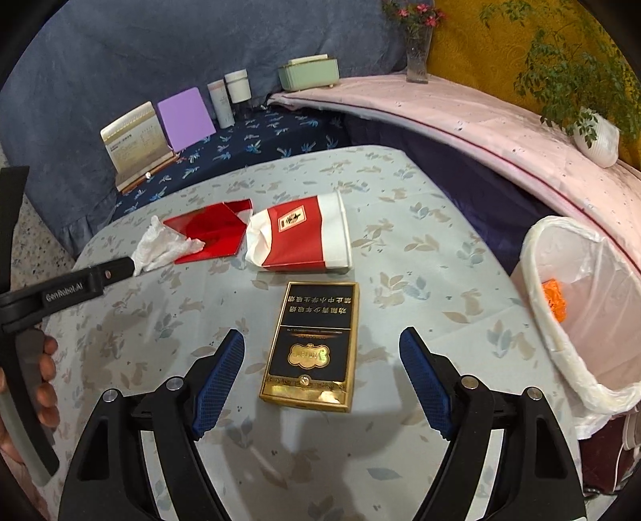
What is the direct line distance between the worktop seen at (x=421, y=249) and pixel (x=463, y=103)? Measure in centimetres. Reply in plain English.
The worktop seen at (x=421, y=249) and pixel (x=463, y=103) are 60.1 cm apart.
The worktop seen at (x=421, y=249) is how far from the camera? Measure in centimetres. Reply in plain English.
In camera coordinates, the worktop seen at (x=421, y=249) has a depth of 21.0 cm.
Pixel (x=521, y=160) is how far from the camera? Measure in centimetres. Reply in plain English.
The camera is separated from pixel (x=521, y=160) by 25.0 cm.
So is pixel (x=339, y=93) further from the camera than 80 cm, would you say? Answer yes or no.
no
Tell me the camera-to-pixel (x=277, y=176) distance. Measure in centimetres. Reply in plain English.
The range from the camera to pixel (x=277, y=176) is 33.2 cm.
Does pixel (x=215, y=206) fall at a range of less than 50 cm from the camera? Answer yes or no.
yes
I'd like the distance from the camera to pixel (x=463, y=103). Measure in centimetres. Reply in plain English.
The depth of pixel (x=463, y=103) is 48.8 cm.
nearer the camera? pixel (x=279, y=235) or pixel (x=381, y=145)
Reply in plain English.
Measured from the camera, the closer of pixel (x=279, y=235) and pixel (x=381, y=145) is pixel (x=279, y=235).
